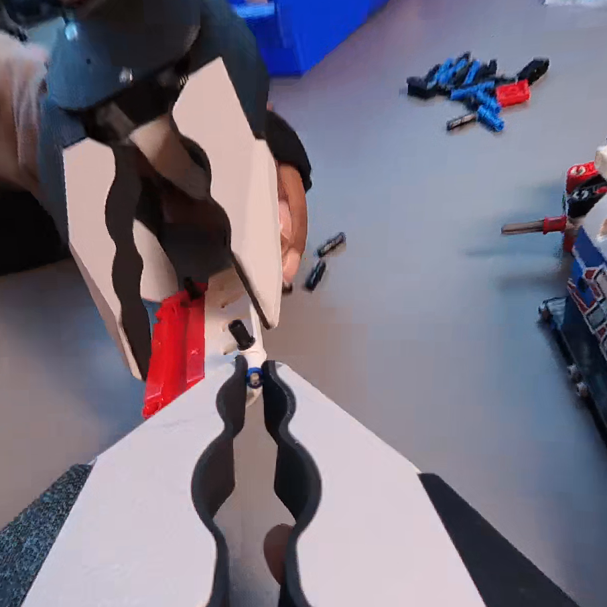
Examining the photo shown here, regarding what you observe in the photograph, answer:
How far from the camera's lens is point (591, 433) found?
7.08 inches

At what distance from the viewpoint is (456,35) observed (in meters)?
0.43

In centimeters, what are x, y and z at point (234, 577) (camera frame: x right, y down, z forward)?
(-2.4, 9.5, 16.9)

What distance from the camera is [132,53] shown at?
23.1 centimetres

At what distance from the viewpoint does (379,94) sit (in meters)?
0.41

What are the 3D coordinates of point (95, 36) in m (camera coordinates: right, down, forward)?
(-0.086, -0.103, 0.241)

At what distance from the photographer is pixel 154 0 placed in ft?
0.78

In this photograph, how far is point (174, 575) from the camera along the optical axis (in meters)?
0.07

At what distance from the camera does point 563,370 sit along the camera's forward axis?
20.2 cm

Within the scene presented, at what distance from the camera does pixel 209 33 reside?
227 millimetres

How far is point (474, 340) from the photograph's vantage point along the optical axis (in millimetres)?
223

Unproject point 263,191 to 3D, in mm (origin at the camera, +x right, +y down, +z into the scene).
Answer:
(-15, -35, 198)
